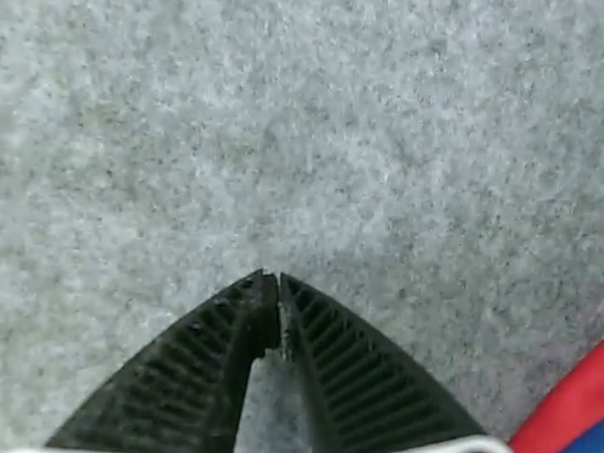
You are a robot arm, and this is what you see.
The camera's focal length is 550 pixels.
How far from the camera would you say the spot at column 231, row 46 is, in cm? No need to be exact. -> Roughly 13 cm from the viewpoint.
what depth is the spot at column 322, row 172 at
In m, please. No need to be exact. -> I'd estimate 0.13 m.
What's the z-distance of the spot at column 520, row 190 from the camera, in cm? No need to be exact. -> Depth: 14 cm.
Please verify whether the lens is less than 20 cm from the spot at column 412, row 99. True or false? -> true
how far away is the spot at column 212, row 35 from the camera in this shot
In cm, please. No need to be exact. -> Its depth is about 13 cm.
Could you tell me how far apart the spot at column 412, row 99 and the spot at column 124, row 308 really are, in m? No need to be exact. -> Just about 0.08 m.
